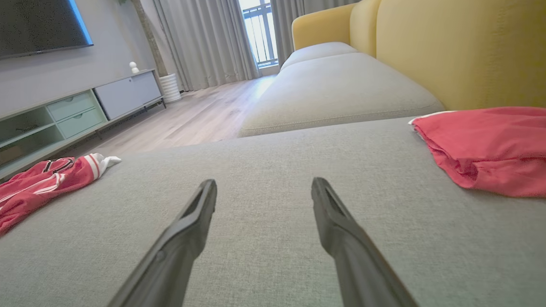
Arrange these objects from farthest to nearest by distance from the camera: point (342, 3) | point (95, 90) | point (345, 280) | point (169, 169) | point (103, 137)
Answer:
point (342, 3)
point (103, 137)
point (95, 90)
point (169, 169)
point (345, 280)

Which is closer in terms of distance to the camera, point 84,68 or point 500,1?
point 500,1

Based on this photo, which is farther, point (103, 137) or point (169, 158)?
point (103, 137)

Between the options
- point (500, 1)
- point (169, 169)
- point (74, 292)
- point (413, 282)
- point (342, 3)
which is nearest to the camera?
point (413, 282)

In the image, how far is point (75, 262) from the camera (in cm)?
24.4

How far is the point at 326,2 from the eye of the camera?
325.6 centimetres

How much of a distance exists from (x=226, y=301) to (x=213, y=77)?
4.12 meters

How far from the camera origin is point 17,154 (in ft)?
5.46

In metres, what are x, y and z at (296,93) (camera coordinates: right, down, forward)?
(0.076, -0.197, 0.795)

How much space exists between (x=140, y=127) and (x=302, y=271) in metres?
2.69

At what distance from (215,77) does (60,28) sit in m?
2.11

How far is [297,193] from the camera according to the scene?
10.70 inches

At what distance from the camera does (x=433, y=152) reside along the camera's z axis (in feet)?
0.98

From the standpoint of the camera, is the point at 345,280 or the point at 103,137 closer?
the point at 345,280

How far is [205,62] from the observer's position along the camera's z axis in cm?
384.4

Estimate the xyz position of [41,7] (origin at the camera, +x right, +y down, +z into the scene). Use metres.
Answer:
(-2.060, -1.314, 1.947)

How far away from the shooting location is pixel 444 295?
0.516ft

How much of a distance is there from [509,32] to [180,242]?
668mm

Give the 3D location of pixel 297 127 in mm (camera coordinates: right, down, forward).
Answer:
(67, -69, 649)

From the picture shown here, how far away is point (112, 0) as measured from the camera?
2.81 meters

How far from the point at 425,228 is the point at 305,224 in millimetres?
104

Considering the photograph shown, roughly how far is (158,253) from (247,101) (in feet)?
8.20

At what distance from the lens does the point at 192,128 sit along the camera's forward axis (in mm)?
1999
